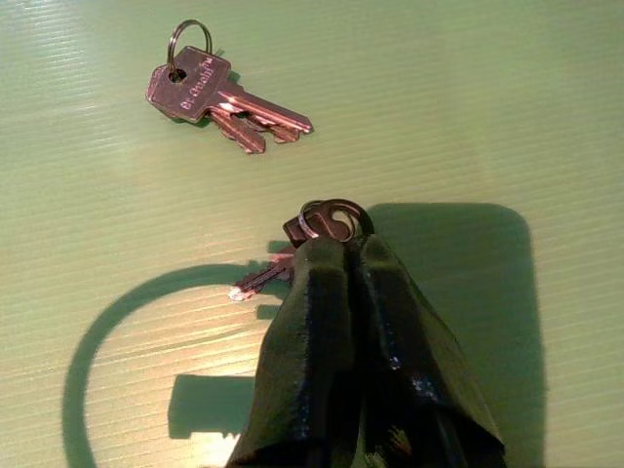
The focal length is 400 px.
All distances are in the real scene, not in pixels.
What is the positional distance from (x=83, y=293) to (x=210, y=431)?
0.06 metres

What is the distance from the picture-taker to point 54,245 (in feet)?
0.40

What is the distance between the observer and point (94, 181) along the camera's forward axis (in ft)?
0.42

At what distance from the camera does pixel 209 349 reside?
4.45 inches

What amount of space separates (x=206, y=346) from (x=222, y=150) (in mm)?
64

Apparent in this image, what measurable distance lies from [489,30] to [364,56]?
49 millimetres

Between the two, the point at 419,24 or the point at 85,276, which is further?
the point at 419,24

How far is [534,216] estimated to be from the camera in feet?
0.41

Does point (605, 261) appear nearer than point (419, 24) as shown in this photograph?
Yes

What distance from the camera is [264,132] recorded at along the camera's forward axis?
13.4 cm

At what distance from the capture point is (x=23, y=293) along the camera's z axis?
11.9 cm

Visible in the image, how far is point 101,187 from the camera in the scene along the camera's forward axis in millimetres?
129

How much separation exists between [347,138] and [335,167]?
1.2cm

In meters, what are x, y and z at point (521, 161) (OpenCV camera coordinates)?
(0.071, -0.024, 0.132)

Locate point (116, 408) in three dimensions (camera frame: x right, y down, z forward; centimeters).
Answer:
(-5.4, 4.9, 10.9)

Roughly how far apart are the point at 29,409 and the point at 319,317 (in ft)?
0.32

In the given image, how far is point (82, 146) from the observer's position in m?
0.13

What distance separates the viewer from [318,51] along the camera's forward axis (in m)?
0.14

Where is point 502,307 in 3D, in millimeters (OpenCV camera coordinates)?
(57, 22, 117)

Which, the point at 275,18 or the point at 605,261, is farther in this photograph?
the point at 275,18

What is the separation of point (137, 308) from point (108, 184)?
43 mm
